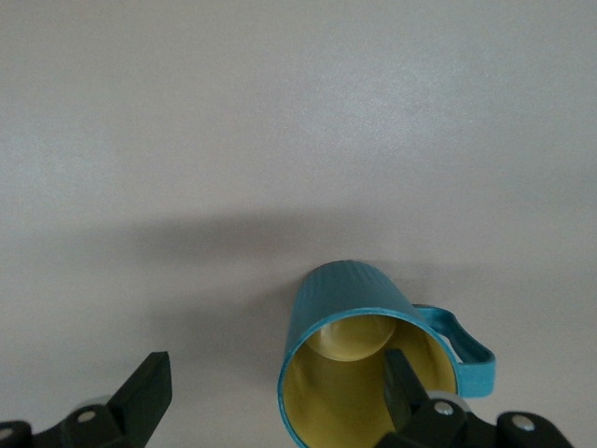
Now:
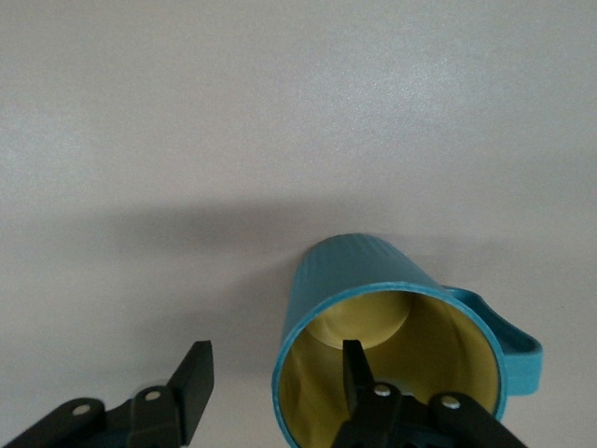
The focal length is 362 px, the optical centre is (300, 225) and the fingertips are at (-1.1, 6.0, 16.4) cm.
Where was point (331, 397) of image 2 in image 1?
[327, 401]
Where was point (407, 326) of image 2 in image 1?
[392, 339]
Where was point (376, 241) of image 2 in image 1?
[364, 268]
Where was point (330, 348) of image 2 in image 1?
[327, 359]
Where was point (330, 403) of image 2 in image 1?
[327, 407]
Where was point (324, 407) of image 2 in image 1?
[321, 410]
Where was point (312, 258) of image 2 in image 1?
[310, 282]
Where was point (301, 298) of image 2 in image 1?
[301, 314]
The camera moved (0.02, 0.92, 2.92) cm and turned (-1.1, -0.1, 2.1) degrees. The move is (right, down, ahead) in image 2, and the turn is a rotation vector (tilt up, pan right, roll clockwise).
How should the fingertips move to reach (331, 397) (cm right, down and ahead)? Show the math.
In image 1: (327, 401)
Lens distortion: small
With the camera's turn undone = (327, 401) rotated by (1.1, 0.1, -2.1) degrees = (334, 391)
Disparity in y = 391 − 397 = -6 px, too small to triangulate
Depth by eye ≈ 17.1 cm
Right of the camera = (x − centre x) × depth ÷ focal length = (331 − 300) × 17.1 ÷ 362 = 1.5 cm
Down from the camera = (y − centre y) × depth ÷ focal length = (397 − 225) × 17.1 ÷ 362 = 8.1 cm
Offset = (right, down, depth) − fingertips = (1.5, 8.1, 17.1) − (-1.1, 6.0, 16.4) = (2.6, 2.1, 0.7) cm
Between the fingers? no
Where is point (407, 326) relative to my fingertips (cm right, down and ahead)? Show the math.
In image 1: (392, 339)
Lens distortion: small, but the shift is too small to rely on once the turn is undone
Depth by eye ≈ 20.6 cm
Right of the camera = (x − centre x) × depth ÷ focal length = (407 − 300) × 20.6 ÷ 362 = 6.1 cm
Down from the camera = (y − centre y) × depth ÷ focal length = (326 − 225) × 20.6 ÷ 362 = 5.7 cm
Offset = (right, down, depth) − fingertips = (6.1, 5.7, 20.6) − (-1.1, 6.0, 16.4) = (7.2, -0.3, 4.2) cm
Between the fingers? no
